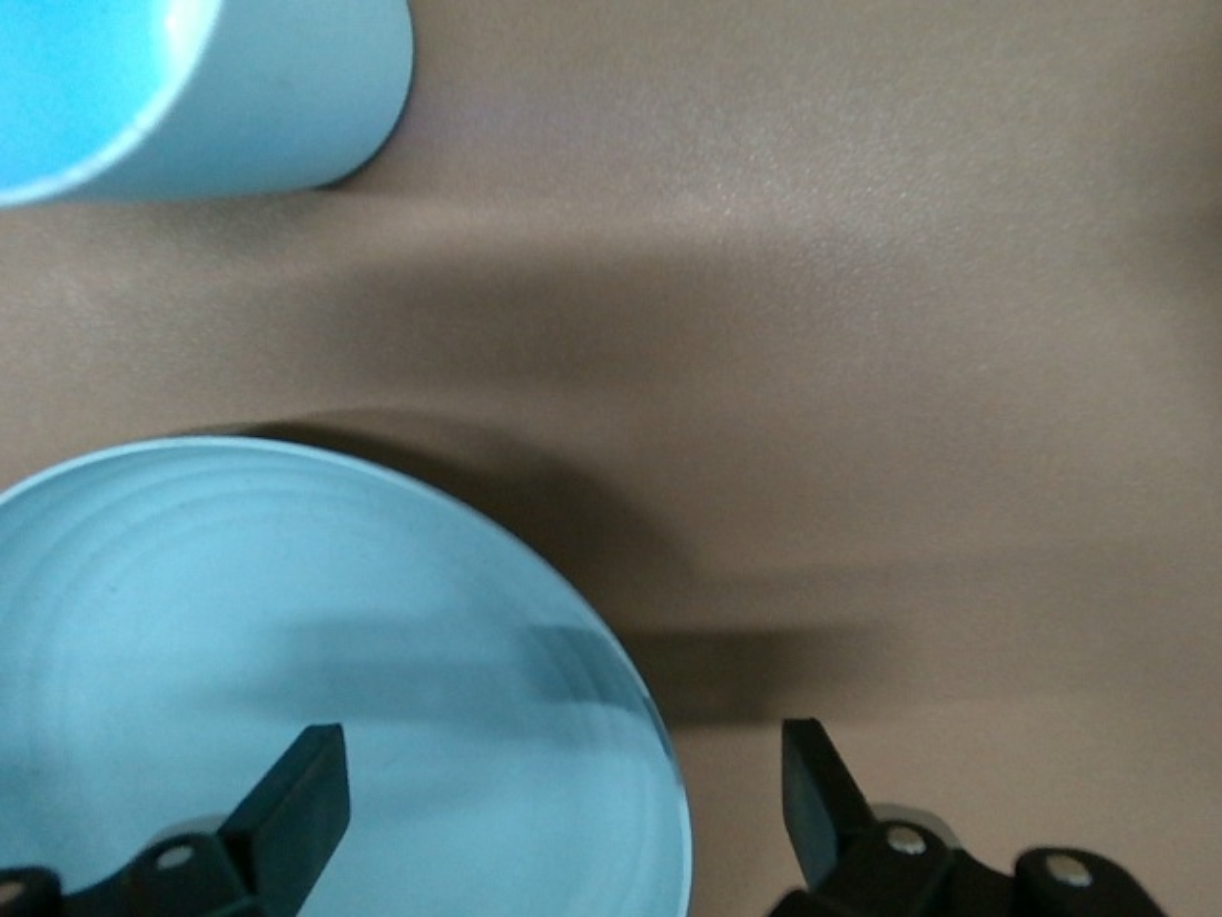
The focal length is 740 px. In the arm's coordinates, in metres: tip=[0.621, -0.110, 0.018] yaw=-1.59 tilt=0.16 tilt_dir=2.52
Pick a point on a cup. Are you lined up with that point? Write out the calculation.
Cup: at (308, 96)
Where the gripper would land: (577, 686)
Error right in the picture ≈ -0.032 m
Error up in the picture ≈ 0.124 m
Picture right, in the arm's axes = (cos(yaw), sin(yaw)) = (cos(-1.59), sin(-1.59)) = (-0.019, -1.000)
Picture up, in the arm's axes = (-sin(yaw), cos(yaw)) = (1.000, -0.019)
Move = error right × picture right + error up × picture up = -0.032 × (-0.019, -1.000) + 0.124 × (1.000, -0.019) = (0.125, 0.030) m
New position = tip + move = (0.621, -0.110) + (0.125, 0.030) = (0.746, -0.080) m
Length of the move = √(0.125² + 0.030²) = 0.129 m
Lined up (within 0.02 m)? 0.129 ≥ 0.02, so no
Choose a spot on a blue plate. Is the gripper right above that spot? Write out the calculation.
Blue plate: at (214, 593)
Where the gripper would land: (577, 686)
Error right in the picture ≈ -0.092 m
Error up in the picture ≈ 0.021 m
Picture right, in the arm's axes = (cos(yaw), sin(yaw)) = (cos(-1.59), sin(-1.59)) = (-0.019, -1.000)
Picture up, in the arm's axes = (-sin(yaw), cos(yaw)) = (1.000, -0.019)
Move = error right × picture right + error up × picture up = -0.092 × (-0.019, -1.000) + 0.021 × (1.000, -0.019) = (0.023, 0.092) m
New position = tip + move = (0.621, -0.110) + (0.023, 0.092) = (0.644, -0.018) m
Length of the move = √(0.023² + 0.092²) = 0.095 m
Lined up (within 0.02 m)? 0.095 ≥ 0.02, so no
